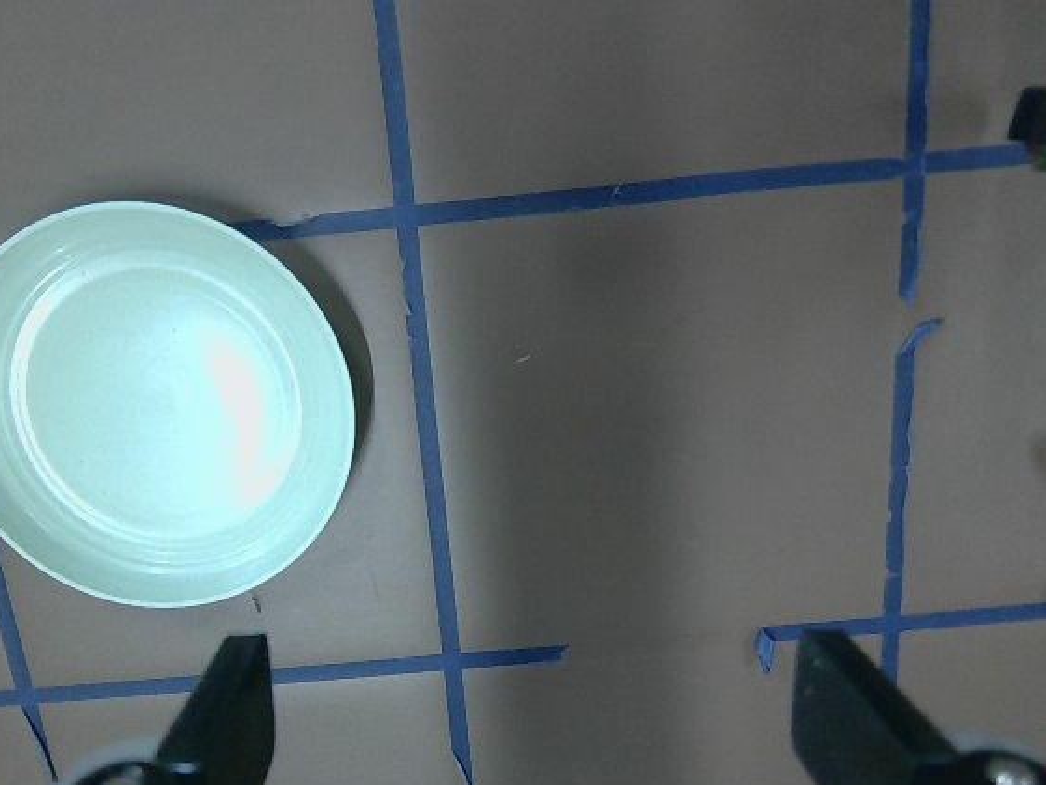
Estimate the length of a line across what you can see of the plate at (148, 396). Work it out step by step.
Physical size ≈ 19.6 cm
Edge pixels: (146, 204), (146, 605)
Apparent size = 605 - 204 = 401 px
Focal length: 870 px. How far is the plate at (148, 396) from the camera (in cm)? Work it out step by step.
Depth = focal length · physical size / apparent size = 870 · 19.6 / 401 = 42.5 cm
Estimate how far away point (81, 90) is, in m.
0.394
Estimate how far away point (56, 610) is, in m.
0.467
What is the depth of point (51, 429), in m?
0.431
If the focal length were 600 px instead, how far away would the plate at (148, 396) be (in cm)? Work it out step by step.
Depth = focal length · physical size / apparent size = 600 · 19.6 / 401 = 29.3 cm
